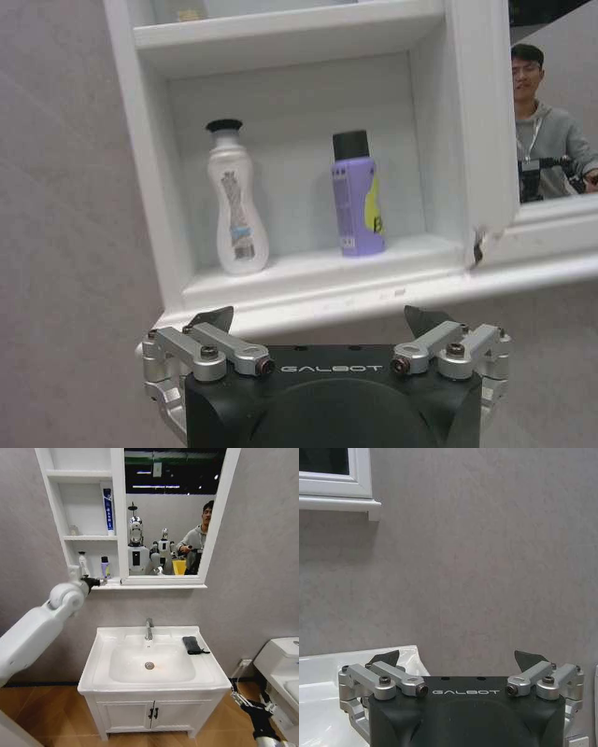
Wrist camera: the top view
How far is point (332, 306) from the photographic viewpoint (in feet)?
1.014

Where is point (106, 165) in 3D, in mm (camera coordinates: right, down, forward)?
(-210, -67, 389)

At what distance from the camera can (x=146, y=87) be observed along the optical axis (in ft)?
1.017

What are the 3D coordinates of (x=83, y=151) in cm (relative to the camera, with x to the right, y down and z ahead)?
(-23.3, -8.1, 38.5)

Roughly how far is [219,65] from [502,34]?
256 mm

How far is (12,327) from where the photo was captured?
0.401 metres

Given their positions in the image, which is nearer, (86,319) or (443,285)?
(443,285)

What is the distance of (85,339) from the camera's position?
0.410 meters

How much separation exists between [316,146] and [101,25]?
0.829 ft

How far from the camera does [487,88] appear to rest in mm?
302

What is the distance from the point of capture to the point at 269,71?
391 mm

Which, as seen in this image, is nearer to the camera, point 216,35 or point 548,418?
point 216,35

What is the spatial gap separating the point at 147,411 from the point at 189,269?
0.207m

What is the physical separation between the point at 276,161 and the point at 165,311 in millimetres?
193

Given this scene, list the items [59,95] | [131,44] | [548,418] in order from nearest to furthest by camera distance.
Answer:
[131,44]
[59,95]
[548,418]

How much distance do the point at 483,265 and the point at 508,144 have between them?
106 mm

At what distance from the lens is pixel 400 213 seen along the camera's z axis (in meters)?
0.424

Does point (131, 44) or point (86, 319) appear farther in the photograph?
point (86, 319)

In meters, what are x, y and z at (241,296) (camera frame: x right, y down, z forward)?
(-0.053, 0.060, 0.320)

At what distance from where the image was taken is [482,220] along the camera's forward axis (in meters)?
0.317

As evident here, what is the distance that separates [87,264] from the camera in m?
0.399

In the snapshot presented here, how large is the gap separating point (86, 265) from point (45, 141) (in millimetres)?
136

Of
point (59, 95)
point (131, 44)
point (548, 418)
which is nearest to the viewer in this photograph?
point (131, 44)
